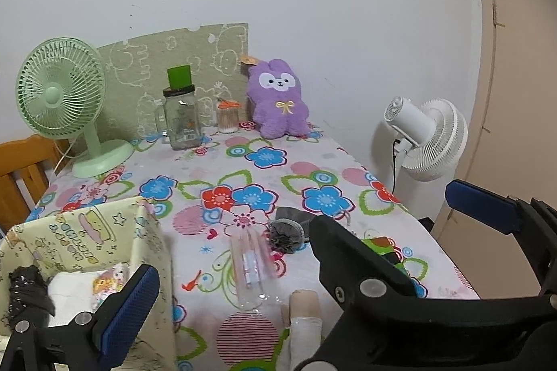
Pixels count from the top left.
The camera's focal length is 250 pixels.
What distance is the purple plush bunny from the camera at? No need to be exact. -> Approx. 54 cm
Guess how far the small printed packet is from the lens. No need to be exact. -> Approx. 20 cm
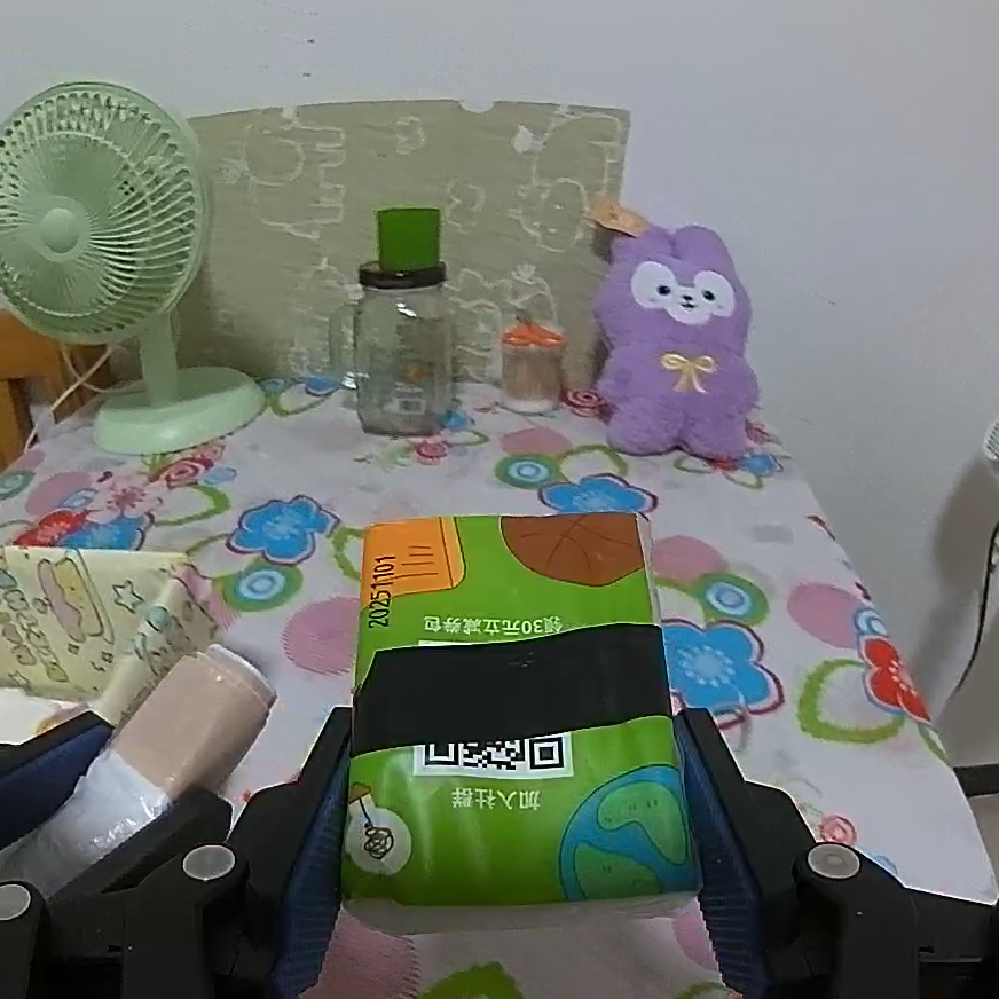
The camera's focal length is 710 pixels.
What distance is the purple plush bunny from the camera at? No need to be exact. -> Approx. 55 cm
Guess how far the green tissue pack is from the lens. No need to be exact. -> Approx. 11 cm
